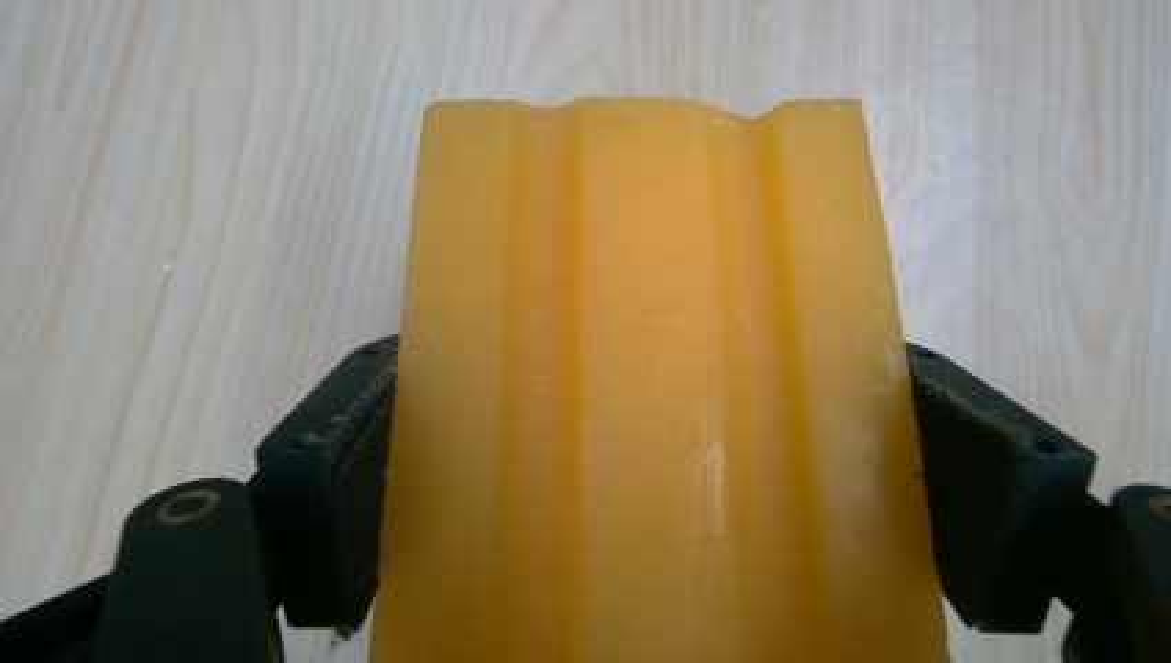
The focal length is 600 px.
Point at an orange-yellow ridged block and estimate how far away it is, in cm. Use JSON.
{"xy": [655, 504], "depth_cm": 7.4}
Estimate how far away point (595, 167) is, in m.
0.084
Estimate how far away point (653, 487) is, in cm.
7.4
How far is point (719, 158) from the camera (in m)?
0.084
